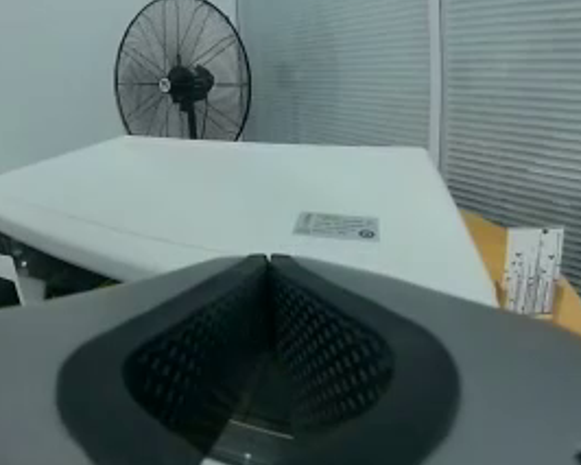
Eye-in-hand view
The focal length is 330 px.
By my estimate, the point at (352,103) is 106.1 cm from the camera.
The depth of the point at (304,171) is 30.3 cm.
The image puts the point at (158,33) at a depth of 114.2 cm.
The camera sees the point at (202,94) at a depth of 134.3 cm.
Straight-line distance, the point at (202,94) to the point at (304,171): 123.9 cm.
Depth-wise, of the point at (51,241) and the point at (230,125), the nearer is the point at (51,241).
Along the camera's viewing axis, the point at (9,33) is 103.8 cm out.
